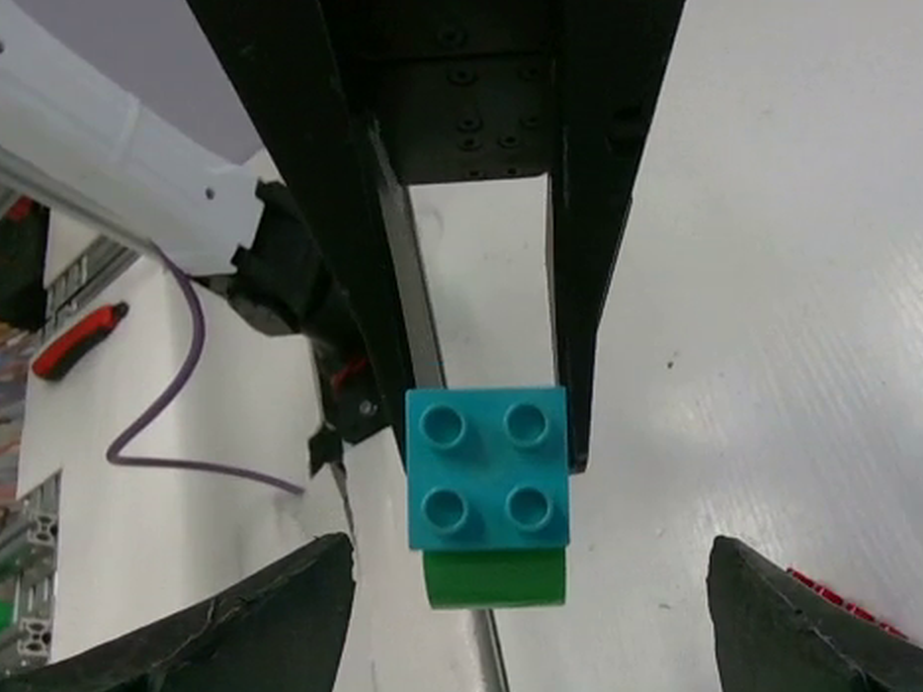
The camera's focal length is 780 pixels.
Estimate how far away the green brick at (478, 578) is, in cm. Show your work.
Real size ≈ 3.0 cm
Edge pixels: (426, 580), (564, 577)
Size in the image = √((564 - 426)² + (580 - 577)²) = 138 px
Distance = focal length × real size / size in the image = 780 × 3.0 / 138 = 17.0 cm
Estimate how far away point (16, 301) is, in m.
1.582
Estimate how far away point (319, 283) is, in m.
0.528
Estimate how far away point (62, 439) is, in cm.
86.9
